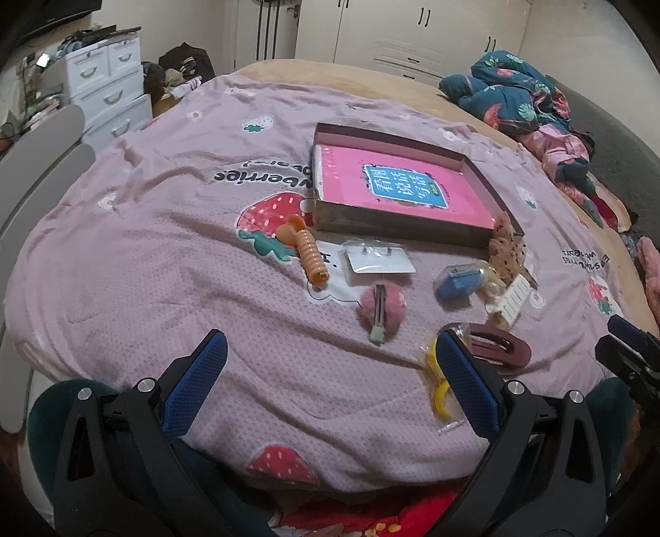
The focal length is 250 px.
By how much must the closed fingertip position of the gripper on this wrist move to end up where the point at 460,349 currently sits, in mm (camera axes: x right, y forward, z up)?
(54, -39, -1)

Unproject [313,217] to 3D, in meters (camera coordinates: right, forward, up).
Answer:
(-0.016, 0.261, 0.048)

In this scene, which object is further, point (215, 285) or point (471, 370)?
point (215, 285)

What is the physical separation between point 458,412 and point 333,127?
430 mm

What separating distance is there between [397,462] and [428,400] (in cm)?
5.7

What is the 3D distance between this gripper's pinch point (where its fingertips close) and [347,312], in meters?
0.08

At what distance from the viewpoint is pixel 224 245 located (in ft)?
0.76

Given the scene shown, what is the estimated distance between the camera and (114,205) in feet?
0.79

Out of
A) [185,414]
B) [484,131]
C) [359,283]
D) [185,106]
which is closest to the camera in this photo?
[185,414]

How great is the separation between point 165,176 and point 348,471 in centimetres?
39.2

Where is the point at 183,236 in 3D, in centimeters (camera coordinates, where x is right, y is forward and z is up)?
(-15.1, 23.2, 2.8)

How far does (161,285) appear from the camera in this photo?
195 millimetres

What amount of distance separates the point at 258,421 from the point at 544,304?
36.3 centimetres

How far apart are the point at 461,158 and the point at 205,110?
1.774 feet

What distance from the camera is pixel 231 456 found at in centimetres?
13.4

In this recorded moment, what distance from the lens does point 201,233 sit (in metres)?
0.24

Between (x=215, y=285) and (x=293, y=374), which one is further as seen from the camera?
(x=215, y=285)

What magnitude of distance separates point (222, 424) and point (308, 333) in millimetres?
97

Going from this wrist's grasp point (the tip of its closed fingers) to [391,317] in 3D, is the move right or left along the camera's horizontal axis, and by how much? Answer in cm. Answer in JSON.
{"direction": "right", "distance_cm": 4.8}

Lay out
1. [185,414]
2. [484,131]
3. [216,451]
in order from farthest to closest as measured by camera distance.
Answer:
[484,131], [216,451], [185,414]

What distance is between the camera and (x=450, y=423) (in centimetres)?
16.3

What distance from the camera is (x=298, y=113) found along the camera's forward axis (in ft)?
1.54

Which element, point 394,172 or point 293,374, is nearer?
point 293,374

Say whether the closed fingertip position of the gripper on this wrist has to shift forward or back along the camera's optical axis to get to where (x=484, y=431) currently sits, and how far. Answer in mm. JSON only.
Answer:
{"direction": "back", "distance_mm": 72}

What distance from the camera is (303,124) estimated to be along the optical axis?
0.42m

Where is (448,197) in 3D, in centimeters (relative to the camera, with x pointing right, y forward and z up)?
(18.8, 36.3, 10.4)

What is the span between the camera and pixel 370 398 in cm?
16.9
